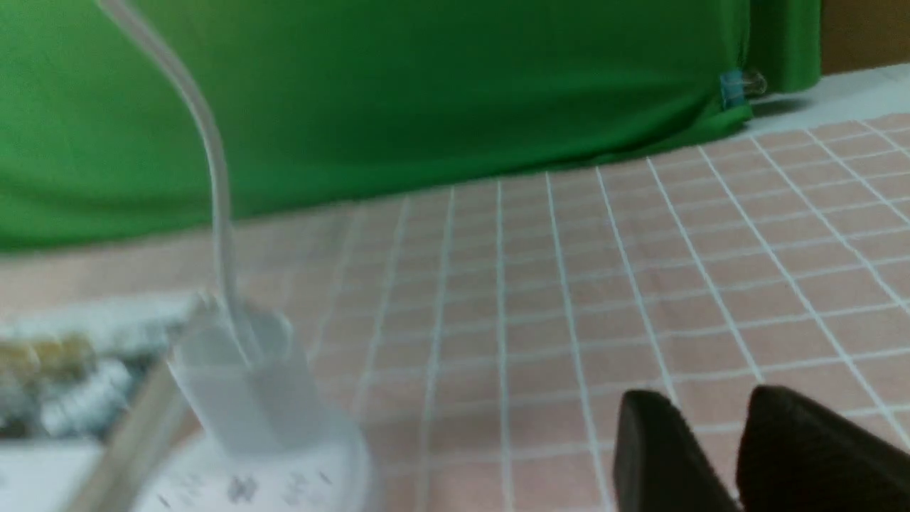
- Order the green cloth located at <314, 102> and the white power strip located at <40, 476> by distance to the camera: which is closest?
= white power strip
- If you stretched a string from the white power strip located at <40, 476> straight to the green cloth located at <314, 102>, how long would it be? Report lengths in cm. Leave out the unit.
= 42.1
